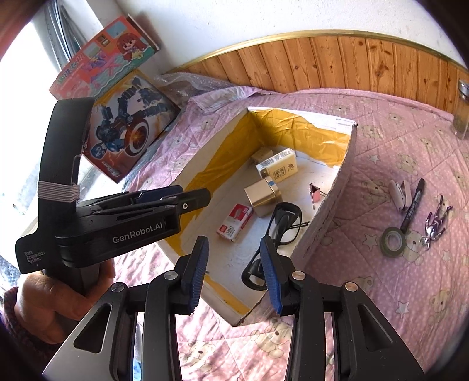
To back away from the box at (127, 118), should the gripper move toward the left or right side of the image?

right

Scanning sideways across the image, starting from which edge, right or left, would the box at (127, 118) turn up later?

right

